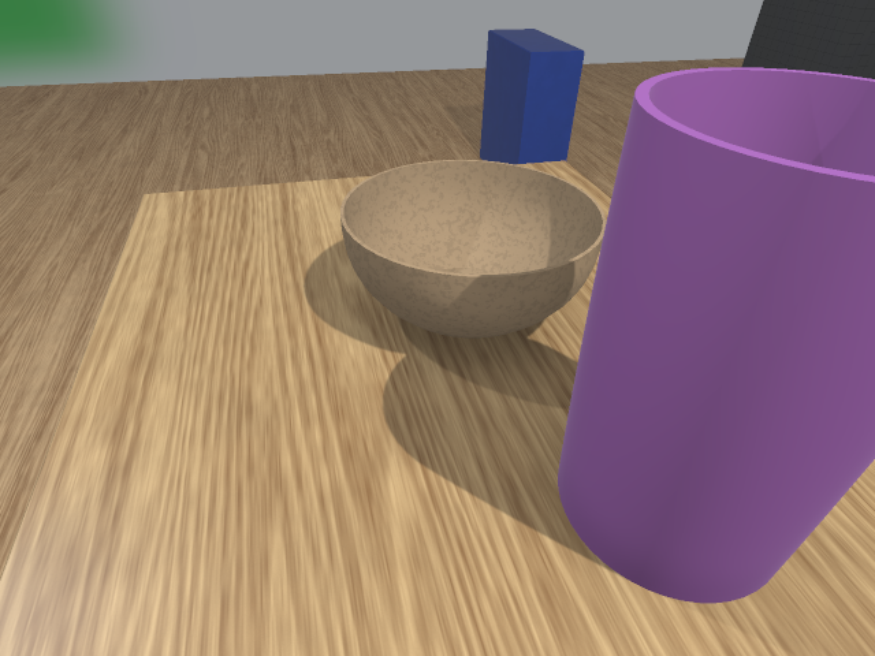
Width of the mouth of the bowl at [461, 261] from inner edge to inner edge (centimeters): 19.3
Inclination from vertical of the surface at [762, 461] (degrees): 2
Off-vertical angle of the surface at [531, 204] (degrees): 14
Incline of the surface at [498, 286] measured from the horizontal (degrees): 89
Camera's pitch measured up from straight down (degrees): 53
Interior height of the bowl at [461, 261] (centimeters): 8.4
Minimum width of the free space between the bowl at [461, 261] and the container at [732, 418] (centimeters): 5.8
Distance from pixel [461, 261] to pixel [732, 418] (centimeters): 33.9
